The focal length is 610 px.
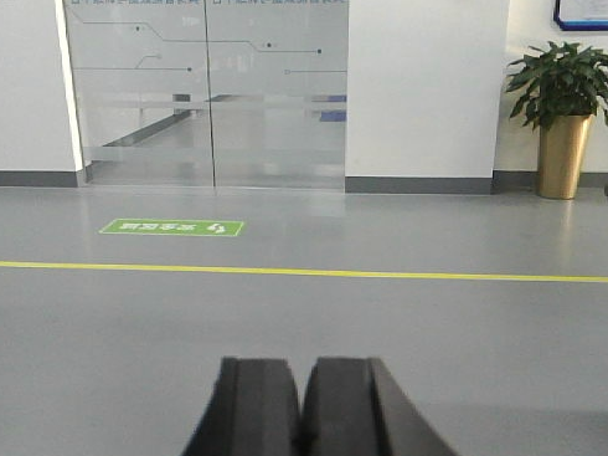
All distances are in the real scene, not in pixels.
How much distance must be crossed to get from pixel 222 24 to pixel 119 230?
1.454 meters

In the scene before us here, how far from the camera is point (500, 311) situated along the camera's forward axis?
225.6cm

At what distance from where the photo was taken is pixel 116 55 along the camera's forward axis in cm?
387.2

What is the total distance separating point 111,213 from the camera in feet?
11.455

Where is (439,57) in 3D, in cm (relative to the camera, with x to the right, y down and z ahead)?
(79.9, -100.1, 362.8)

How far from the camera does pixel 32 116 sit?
3.914 meters

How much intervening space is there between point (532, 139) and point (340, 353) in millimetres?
2420

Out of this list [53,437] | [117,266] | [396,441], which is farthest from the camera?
[117,266]

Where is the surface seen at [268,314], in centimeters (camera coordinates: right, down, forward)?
(-13.0, 32.0, 223.7)

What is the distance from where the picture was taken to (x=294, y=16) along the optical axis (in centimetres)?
368.9

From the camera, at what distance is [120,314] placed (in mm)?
2244

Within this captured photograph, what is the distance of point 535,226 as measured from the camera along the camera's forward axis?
318.0 cm

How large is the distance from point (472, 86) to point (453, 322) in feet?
6.396

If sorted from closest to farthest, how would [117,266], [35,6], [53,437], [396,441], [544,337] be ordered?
[396,441] → [53,437] → [544,337] → [117,266] → [35,6]

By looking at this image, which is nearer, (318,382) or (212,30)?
(318,382)

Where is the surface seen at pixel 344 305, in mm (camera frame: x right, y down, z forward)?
(153, 292, 2311)

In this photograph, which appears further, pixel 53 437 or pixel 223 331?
pixel 223 331

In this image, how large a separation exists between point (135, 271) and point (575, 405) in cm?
177.9

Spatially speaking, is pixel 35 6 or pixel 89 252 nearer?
pixel 89 252

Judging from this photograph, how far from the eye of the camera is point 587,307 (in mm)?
2283

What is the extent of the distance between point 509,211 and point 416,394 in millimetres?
1968

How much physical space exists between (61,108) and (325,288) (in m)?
2.383

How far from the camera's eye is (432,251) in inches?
111.91
